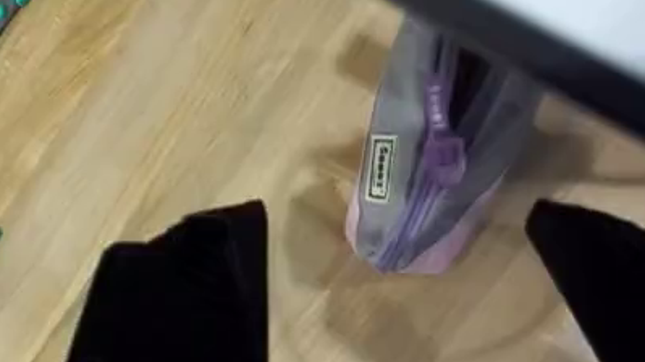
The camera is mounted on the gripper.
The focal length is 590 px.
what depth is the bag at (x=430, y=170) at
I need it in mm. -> Maybe 298 millimetres.
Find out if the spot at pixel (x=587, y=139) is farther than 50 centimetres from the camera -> no
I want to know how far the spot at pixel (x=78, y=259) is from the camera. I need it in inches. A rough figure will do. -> It's roughly 17 inches from the lens.
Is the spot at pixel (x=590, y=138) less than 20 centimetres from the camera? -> no
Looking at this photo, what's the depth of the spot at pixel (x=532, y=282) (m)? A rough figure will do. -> Somewhere near 0.38 metres.
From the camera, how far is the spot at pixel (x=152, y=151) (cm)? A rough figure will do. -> Maybe 43 centimetres.
